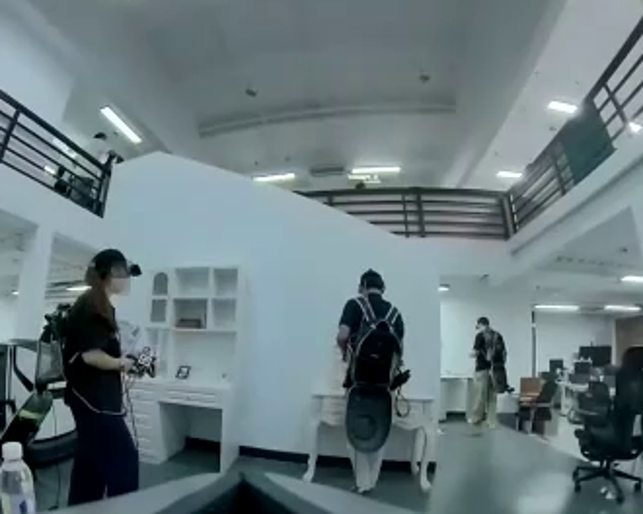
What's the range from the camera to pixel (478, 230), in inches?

Looks like 190.1 in.

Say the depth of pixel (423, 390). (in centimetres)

Estimated at 253.9 cm.

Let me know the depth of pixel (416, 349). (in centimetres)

Looks like 267.3 cm.

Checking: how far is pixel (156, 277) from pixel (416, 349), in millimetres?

Approximately 2714 mm.

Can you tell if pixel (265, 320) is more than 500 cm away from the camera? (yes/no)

No

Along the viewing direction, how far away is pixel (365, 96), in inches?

I'd say 211.4 in.

